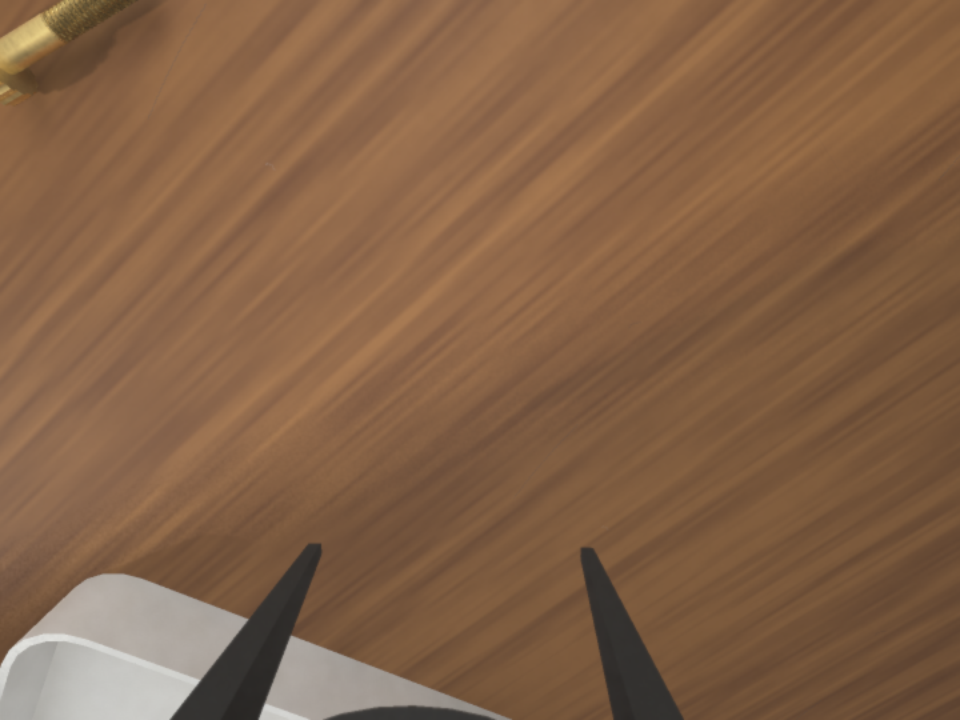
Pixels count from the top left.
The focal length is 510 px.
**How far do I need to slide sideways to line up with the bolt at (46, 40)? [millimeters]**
110 mm to the left.

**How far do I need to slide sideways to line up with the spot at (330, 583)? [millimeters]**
52 mm to the left.

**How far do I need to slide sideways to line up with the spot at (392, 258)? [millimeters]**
21 mm to the left.

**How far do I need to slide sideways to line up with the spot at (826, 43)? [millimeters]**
109 mm to the right.

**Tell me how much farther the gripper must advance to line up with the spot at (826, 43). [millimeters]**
49 mm.

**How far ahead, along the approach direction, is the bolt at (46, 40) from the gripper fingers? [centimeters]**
3 cm.

